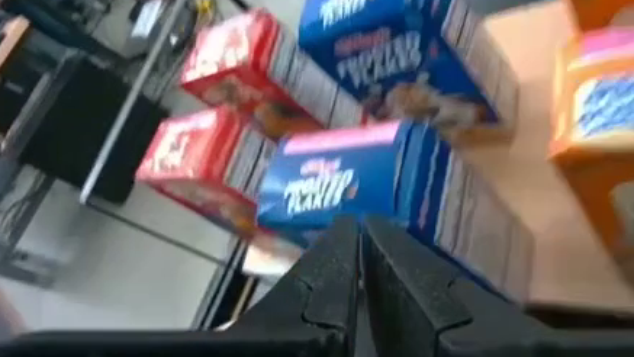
I'm wondering how far point (35, 256) is from point (134, 322). Report lengths in feet. Just the number.
4.4
camera to point (624, 171) distance pls
Report lengths in feet. Just the number.
0.4
Distance from camera: which is greater, point (35, 256) or point (277, 160)?
point (35, 256)
From where this photo was taken, how far away is point (134, 322) in feet? Just the number.
6.3
What's the depth to point (296, 64) in feet? Just the number.
1.0
how far away is point (12, 243) from the camera in this shot
Report lengths in feet. Just the number.
8.8
camera to point (50, 222) distance pls
Report lengths in feet. Just the number.
9.7
